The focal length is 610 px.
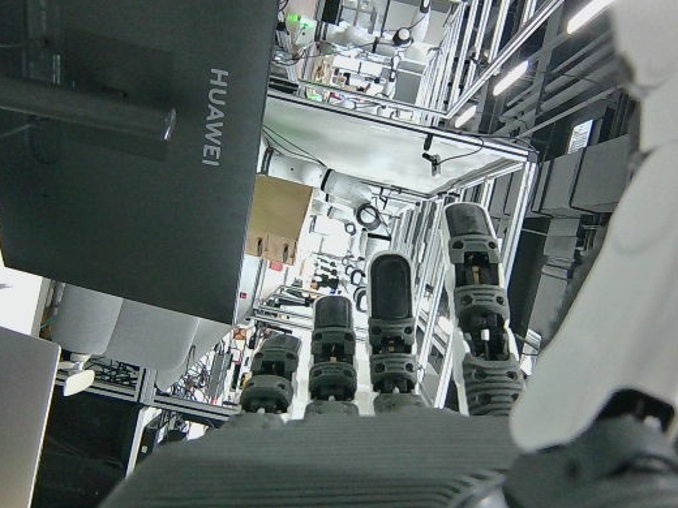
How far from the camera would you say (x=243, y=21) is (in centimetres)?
66.6

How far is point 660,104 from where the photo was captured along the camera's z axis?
4.46 inches

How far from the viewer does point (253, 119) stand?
2.342 feet

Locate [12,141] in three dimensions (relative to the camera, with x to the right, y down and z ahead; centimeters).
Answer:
(-41.1, -14.2, 76.8)

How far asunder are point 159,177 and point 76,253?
0.594 ft

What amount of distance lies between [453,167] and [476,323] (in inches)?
105.13

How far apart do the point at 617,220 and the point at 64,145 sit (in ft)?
2.536

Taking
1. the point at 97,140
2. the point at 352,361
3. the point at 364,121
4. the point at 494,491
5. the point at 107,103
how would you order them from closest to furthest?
the point at 494,491
the point at 352,361
the point at 107,103
the point at 97,140
the point at 364,121

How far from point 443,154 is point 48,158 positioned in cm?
202.4

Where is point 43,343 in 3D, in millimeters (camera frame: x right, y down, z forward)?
(-410, 124, 844)

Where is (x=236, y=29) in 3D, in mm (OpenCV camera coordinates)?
(-112, -247, 670)

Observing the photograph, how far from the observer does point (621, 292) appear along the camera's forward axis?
0.102m

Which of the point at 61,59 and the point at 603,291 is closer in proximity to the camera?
the point at 603,291

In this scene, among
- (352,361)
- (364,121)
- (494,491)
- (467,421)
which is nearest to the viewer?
(494,491)

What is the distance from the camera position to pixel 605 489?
80mm

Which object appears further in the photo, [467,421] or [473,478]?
[467,421]

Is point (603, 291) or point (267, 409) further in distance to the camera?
point (267, 409)

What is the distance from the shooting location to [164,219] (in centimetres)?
78.8

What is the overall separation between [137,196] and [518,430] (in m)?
0.737

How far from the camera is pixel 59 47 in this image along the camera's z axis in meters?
0.707

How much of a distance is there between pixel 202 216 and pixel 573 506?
73.3 cm

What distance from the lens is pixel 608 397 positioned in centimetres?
9.7

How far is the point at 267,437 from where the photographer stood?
118mm
